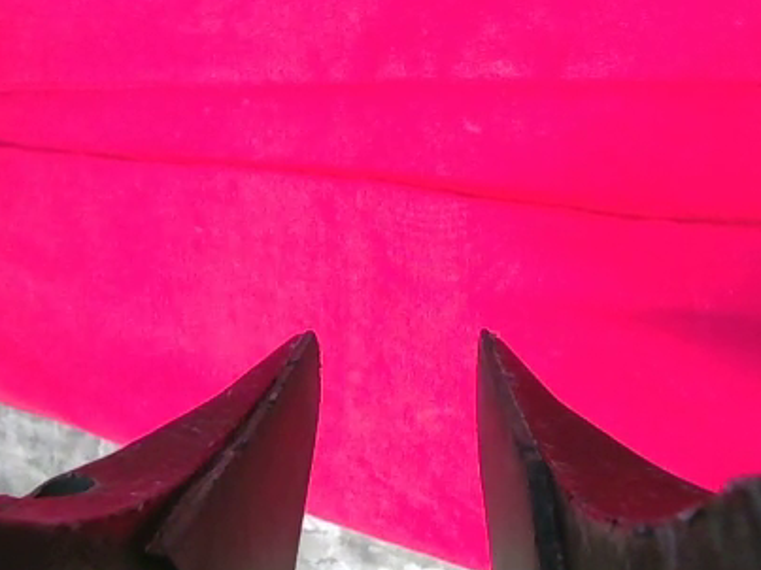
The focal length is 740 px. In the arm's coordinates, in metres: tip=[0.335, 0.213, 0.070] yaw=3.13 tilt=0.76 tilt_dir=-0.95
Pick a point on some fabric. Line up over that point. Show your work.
Fabric: pixel (635, 95)
Where the gripper would land: (503, 283)
Gap right in the image ≈ 0.030 m
Gap up in the image ≈ 0.048 m
Image right, in the arm's axes = (cos(yaw), sin(yaw)) = (cos(3.13), sin(3.13)) = (-1.000, 0.012)
Image up, in the arm's axes = (-sin(yaw), cos(yaw)) = (-0.012, -1.000)
Move = gap right * image right + gap up * image up = 0.030 * (-1.000, 0.012) + 0.048 * (-0.012, -1.000) = (-0.031, -0.048) m
Goal = tip + move = (0.335, 0.213) + (-0.031, -0.048) = (0.304, 0.165) m
Length of the move = sqrt((-0.031)^2 + (-0.048)^2) = 0.057 m
Lined up to begin with (within 0.02 m)? 0.057 >= 0.02, so no
